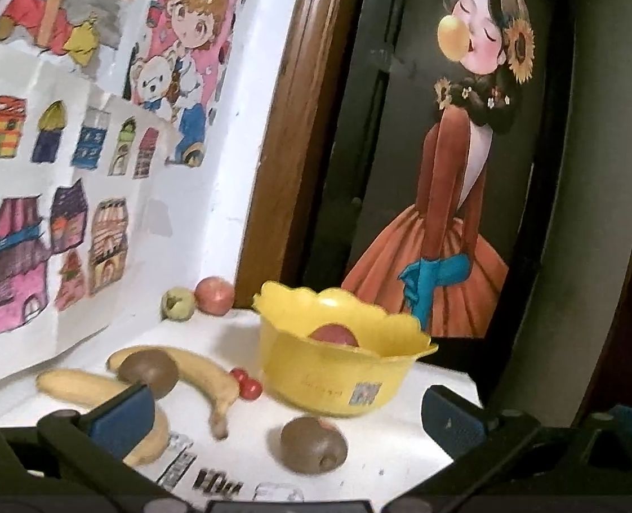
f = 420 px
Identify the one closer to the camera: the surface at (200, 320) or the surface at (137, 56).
The surface at (137, 56)
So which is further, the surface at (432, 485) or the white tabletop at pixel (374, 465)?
The white tabletop at pixel (374, 465)
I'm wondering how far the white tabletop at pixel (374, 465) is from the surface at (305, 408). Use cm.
~11.1 cm
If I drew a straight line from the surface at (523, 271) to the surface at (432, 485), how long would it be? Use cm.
~140.4 cm
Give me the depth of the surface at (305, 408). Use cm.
~44.5 cm
